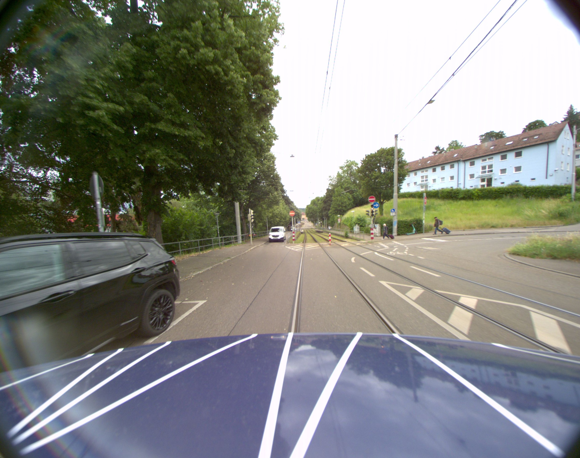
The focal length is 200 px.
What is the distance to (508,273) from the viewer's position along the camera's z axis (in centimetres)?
652

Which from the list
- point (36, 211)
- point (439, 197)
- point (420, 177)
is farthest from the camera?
point (420, 177)

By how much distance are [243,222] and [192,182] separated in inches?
572

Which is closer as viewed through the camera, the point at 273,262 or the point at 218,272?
the point at 218,272

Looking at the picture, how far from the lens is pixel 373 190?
38.6 m

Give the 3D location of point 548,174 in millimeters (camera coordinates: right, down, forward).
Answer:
(44036, -9680, 34915)

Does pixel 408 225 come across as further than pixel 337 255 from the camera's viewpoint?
Yes

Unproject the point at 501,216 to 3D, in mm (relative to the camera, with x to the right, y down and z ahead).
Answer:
(23041, -1607, 22337)

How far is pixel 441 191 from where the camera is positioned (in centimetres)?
3955

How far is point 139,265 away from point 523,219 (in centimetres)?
3009

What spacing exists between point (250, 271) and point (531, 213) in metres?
29.0

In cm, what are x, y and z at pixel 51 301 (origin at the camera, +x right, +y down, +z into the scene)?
(-231, 68, 196)

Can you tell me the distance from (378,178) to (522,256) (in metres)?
28.2

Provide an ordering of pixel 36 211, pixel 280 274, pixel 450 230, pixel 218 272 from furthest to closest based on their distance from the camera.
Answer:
pixel 450 230
pixel 36 211
pixel 218 272
pixel 280 274

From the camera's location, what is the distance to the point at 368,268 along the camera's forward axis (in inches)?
320

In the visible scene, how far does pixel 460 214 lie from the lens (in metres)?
27.1

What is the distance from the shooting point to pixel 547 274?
6.32 metres

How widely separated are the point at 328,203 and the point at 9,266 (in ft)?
236

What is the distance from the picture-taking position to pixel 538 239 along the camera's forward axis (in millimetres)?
9844

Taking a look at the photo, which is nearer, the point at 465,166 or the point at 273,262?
the point at 273,262

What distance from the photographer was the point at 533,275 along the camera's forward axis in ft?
20.6

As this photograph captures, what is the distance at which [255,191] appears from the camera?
24.4 metres

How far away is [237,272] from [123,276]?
5785 mm
